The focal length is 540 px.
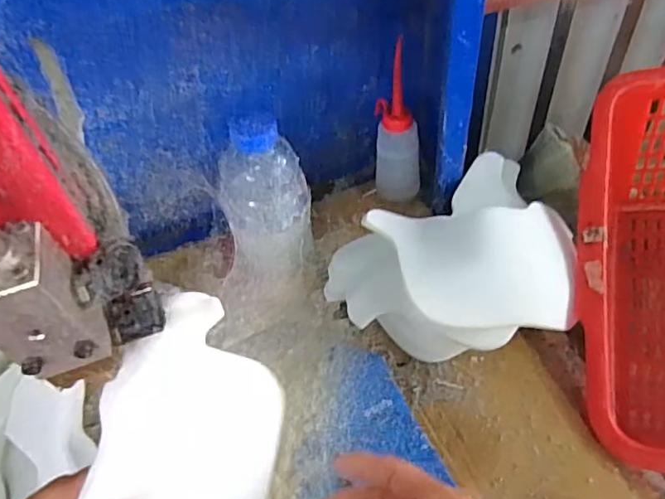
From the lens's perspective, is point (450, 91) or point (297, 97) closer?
point (450, 91)

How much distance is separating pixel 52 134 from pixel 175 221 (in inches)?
16.09

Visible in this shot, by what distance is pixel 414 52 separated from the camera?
585 mm

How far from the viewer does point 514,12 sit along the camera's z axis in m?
0.673

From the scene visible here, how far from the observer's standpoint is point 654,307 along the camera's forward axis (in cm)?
67.9

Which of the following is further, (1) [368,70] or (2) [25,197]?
(1) [368,70]

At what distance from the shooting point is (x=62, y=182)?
24.2 cm

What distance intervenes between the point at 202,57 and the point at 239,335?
0.881 ft

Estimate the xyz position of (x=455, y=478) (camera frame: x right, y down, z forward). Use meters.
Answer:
(0.103, 0.190, 0.442)

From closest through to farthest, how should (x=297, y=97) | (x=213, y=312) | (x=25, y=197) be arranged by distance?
(x=25, y=197), (x=213, y=312), (x=297, y=97)

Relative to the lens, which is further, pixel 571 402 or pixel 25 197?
pixel 571 402

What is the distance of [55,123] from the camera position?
251 millimetres

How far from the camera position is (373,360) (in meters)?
0.513

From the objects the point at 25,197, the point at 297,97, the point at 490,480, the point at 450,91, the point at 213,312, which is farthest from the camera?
the point at 297,97

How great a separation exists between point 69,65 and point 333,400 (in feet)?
1.216

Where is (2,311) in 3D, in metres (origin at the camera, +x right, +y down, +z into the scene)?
(-0.130, 0.025, 0.219)

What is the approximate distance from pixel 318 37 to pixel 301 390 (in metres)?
0.344

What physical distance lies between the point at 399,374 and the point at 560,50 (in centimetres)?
45.6

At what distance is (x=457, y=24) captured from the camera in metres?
0.457

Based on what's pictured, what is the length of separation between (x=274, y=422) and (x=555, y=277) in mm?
305

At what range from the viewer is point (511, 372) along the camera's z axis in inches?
19.64

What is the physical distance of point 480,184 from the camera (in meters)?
0.600

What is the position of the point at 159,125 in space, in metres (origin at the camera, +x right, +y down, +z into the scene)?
(-0.174, -0.124, 0.559)
